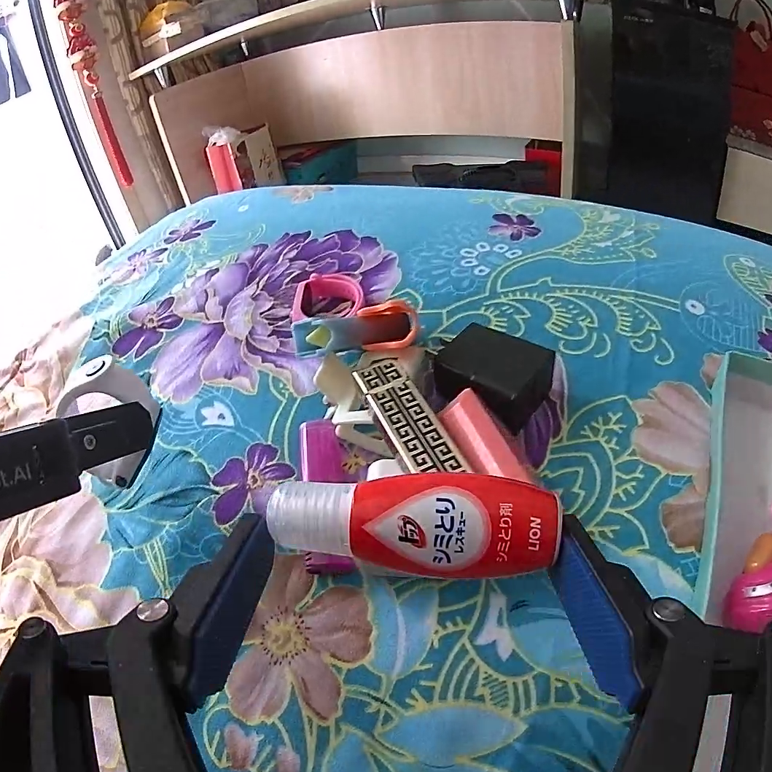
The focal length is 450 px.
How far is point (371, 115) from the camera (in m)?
1.302
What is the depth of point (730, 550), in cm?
14.8
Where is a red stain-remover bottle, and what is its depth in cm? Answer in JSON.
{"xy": [426, 525], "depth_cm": 10.2}
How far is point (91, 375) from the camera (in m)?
0.145
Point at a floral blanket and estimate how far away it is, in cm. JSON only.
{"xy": [380, 713], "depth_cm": 13.3}
